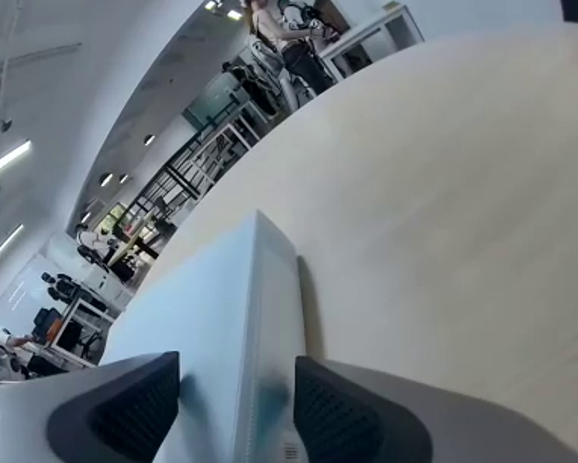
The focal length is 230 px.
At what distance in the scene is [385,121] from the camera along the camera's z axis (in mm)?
315

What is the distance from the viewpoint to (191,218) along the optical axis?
613mm

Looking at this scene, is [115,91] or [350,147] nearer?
[350,147]

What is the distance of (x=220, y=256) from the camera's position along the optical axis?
0.139m

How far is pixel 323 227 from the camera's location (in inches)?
9.55

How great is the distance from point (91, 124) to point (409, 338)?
4842 mm

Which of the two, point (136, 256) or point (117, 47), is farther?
point (136, 256)

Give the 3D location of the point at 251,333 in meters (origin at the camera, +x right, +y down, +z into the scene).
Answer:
(-0.016, 0.048, 0.100)

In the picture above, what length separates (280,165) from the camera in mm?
449

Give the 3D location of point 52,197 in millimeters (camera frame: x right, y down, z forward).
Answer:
(-5900, -1016, 3862)

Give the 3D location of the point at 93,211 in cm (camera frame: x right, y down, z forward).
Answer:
(-457.0, -57.2, 415.5)

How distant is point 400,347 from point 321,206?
178 mm

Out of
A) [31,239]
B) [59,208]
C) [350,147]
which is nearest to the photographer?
[350,147]

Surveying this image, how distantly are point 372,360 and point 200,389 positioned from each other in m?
0.099

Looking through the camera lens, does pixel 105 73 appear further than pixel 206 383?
Yes

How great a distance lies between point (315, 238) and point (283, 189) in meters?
0.153

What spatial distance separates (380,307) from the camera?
147 mm

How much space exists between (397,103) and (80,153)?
5210 mm

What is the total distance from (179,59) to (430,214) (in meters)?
6.350

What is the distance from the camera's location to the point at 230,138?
4.890m

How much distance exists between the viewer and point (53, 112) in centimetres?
256.0

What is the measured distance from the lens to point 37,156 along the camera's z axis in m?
3.008

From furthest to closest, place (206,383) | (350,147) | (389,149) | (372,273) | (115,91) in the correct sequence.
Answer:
1. (115,91)
2. (350,147)
3. (389,149)
4. (372,273)
5. (206,383)
